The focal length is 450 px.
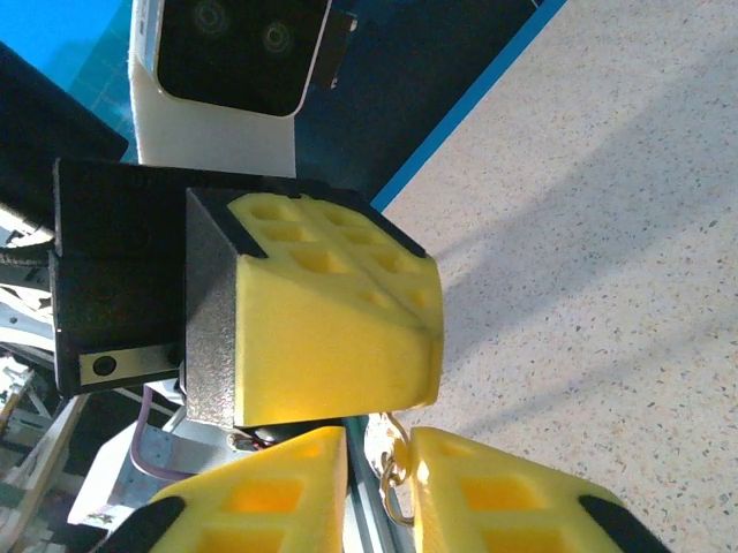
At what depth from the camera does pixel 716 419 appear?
0.230m

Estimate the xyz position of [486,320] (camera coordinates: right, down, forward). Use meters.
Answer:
(0.099, 0.034, 0.389)

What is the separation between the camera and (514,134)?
50.6cm

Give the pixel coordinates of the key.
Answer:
[398,467]

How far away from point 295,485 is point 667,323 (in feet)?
0.923

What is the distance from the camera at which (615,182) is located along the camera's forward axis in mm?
362

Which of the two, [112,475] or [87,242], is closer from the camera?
[87,242]

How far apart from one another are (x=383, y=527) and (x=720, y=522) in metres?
0.225

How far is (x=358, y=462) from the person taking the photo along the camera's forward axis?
41.0cm

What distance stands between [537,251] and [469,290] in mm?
72

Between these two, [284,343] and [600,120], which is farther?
[600,120]

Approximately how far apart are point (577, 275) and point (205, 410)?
0.311 m

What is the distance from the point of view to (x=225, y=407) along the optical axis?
91mm

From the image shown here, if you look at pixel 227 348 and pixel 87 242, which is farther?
pixel 87 242

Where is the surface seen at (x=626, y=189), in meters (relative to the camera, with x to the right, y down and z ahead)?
(0.200, -0.072, 0.350)

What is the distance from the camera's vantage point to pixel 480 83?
65.3cm

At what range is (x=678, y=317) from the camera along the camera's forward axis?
0.887ft

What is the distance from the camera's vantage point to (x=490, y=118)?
0.566 metres
